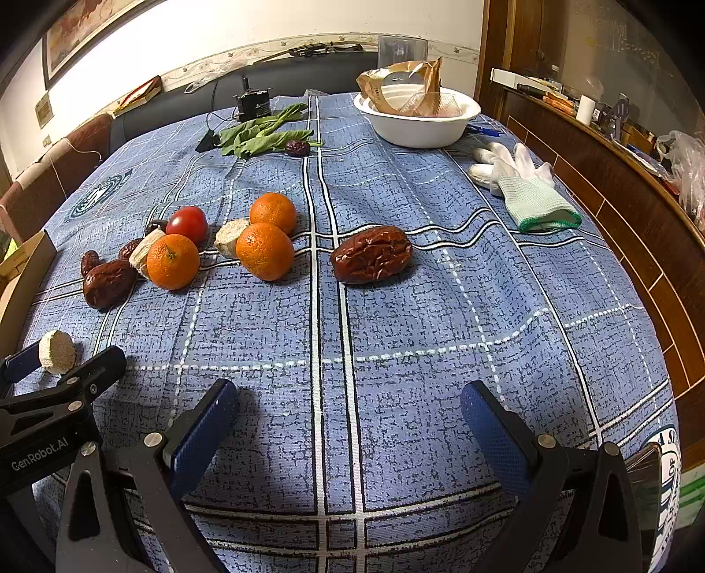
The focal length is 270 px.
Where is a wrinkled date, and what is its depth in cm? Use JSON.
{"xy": [372, 260], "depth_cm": 13.9}
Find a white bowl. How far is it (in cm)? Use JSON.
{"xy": [417, 123], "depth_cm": 22.1}
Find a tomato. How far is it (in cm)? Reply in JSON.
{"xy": [187, 225], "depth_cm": 15.9}
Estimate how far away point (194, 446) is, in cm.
6.6
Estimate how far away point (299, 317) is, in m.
0.137
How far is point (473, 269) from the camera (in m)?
0.158
